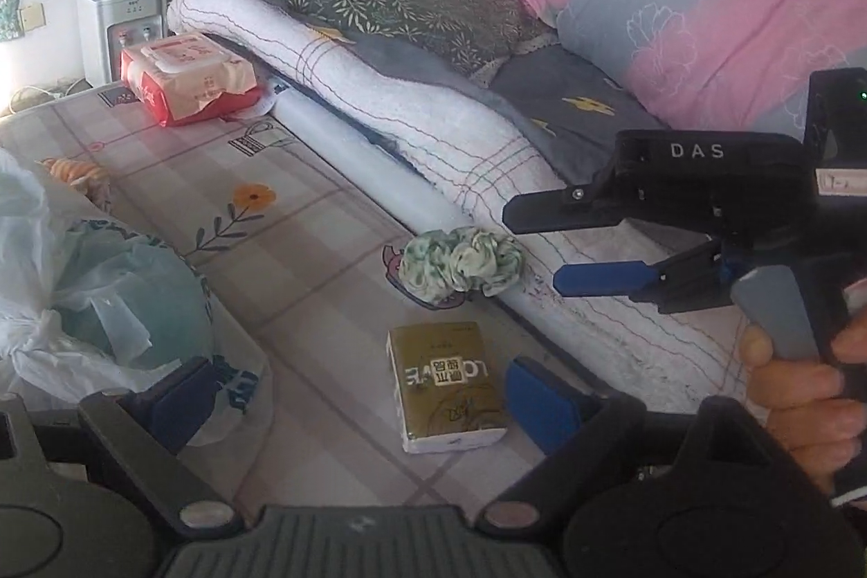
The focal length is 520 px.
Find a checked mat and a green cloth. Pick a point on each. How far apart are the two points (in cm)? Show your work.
Checked mat: at (286, 249), depth ≈ 37.5 cm
Green cloth: at (459, 260), depth ≈ 30.7 cm
Offset in the image plane ≈ 11.4 cm
Depth offset = 37.5 - 30.7 = 6.8 cm
Distance = √(offset in the image plane² + depth offset²) = √(11.4² + 6.8²) = 13.3 cm
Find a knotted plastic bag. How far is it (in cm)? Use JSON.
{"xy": [58, 297], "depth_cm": 20.1}
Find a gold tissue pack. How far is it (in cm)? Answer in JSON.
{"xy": [445, 384], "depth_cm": 26.9}
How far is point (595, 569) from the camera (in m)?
0.047
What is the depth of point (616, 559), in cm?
4.7
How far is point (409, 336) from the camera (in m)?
0.295
